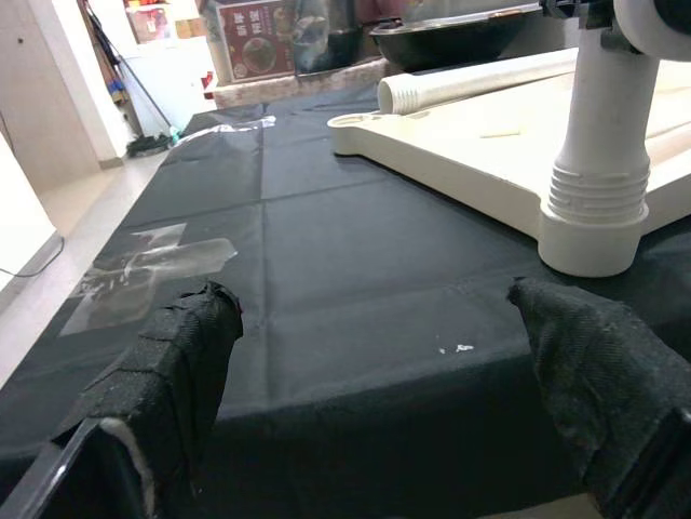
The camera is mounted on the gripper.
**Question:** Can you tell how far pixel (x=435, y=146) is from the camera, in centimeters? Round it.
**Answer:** Around 41 centimeters.

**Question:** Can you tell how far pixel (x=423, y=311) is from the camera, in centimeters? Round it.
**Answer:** Around 24 centimeters.

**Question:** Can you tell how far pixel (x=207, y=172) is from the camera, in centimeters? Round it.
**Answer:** Around 53 centimeters.

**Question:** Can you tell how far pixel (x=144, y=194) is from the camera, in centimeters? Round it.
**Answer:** Around 49 centimeters.

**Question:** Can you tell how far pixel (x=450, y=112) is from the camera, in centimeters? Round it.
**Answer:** Around 49 centimeters.

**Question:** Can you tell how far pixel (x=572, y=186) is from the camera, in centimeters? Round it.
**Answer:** Around 23 centimeters.

